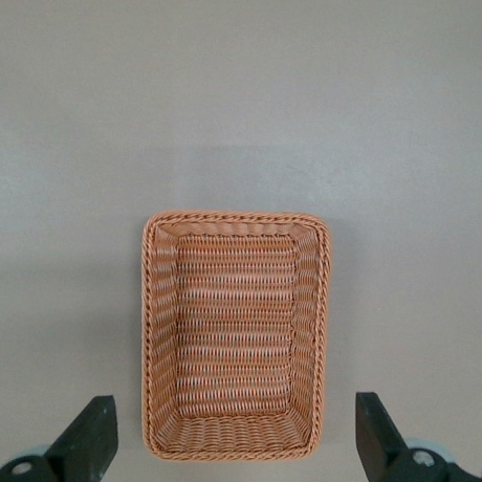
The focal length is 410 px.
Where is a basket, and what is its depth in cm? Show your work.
Location: (236, 282)
Endpoints: (236, 213), (236, 459)
Size in pixels = 459 − 213 = 246 px
Physical size ≈ 33.4 cm
Depth = focal length × physical size ÷ size in pixels = 410 × 33.4 ÷ 246 = 55.7 cm
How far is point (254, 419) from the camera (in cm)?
60.5
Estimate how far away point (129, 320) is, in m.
0.590
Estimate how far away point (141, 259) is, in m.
0.527
